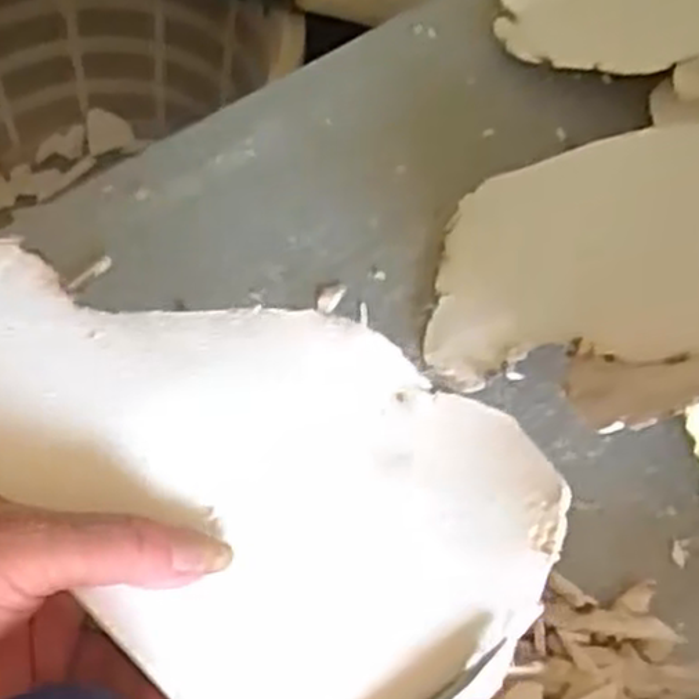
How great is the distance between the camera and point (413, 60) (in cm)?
57.3

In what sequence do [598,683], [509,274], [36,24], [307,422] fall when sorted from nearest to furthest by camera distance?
[307,422] → [598,683] → [509,274] → [36,24]

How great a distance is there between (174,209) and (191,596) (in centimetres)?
28.7

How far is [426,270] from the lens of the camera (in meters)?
0.50

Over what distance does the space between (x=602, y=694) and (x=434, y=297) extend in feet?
0.65

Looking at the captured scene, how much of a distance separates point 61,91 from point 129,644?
1.14m

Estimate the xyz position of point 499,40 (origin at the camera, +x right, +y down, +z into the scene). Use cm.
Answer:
(7.5, -15.6, 56.6)

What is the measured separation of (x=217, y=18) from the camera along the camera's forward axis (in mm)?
1195

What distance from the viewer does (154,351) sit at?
314mm

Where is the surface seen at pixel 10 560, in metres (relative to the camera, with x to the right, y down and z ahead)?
(-0.086, 0.053, 0.245)

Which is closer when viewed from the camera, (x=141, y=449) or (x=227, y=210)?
(x=141, y=449)

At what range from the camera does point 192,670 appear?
0.27 m

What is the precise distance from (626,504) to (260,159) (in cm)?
25.2

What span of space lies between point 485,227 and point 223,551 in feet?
0.87

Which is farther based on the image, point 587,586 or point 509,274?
point 509,274

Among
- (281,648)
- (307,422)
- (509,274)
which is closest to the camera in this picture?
(281,648)

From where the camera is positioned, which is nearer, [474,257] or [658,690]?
[658,690]

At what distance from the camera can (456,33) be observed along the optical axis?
1.901 feet

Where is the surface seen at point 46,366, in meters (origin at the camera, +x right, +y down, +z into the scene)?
(-0.092, 0.005, 0.301)

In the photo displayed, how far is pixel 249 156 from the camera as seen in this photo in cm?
53.9

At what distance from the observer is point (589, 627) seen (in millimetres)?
391

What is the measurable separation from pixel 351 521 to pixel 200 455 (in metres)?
0.05

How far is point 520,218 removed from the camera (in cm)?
49.2
